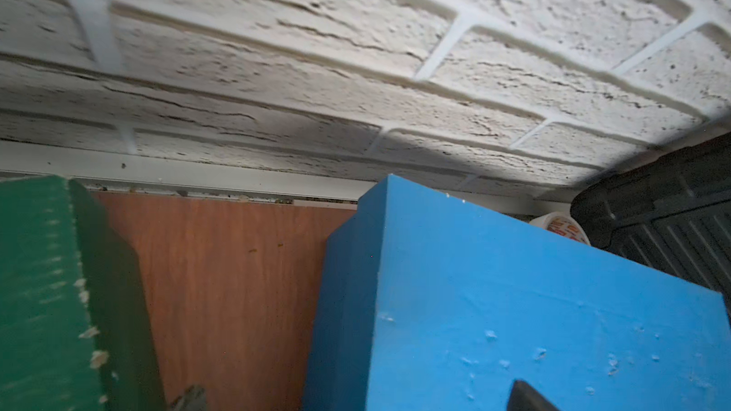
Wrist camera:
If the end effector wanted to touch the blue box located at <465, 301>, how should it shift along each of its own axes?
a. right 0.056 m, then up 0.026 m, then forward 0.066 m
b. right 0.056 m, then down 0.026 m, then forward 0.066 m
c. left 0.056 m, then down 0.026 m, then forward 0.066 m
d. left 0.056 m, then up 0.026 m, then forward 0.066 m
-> b. right 0.056 m, then down 0.026 m, then forward 0.066 m
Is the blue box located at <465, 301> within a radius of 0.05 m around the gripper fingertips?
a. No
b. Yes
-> a. No
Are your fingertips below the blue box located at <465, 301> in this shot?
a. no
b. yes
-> b. yes
